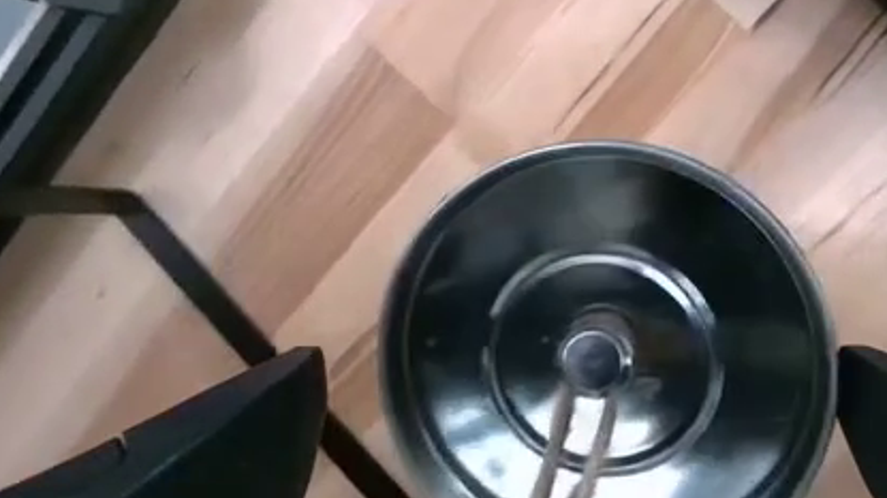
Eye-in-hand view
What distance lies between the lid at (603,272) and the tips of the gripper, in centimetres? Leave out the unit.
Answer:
2
